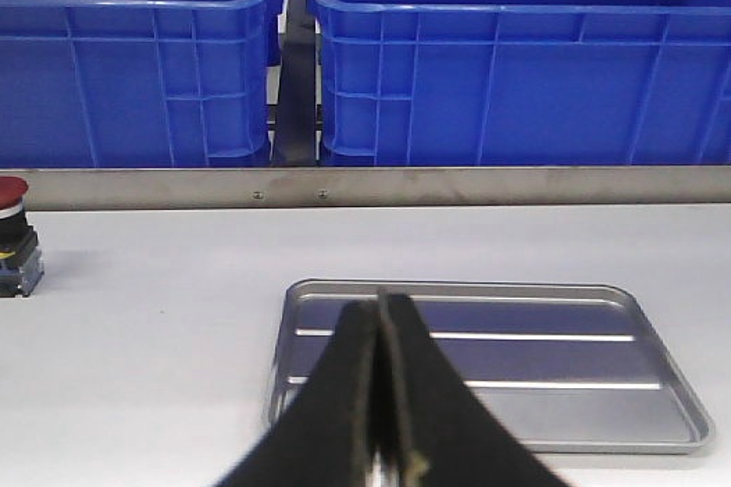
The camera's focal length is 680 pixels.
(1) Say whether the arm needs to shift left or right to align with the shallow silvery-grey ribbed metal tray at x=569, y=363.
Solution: Right.
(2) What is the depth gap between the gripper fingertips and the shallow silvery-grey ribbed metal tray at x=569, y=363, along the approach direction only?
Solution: 24.9 cm.
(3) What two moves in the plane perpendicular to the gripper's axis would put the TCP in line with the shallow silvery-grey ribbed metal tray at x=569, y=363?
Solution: Right: 11.8 cm / down: 18.7 cm.
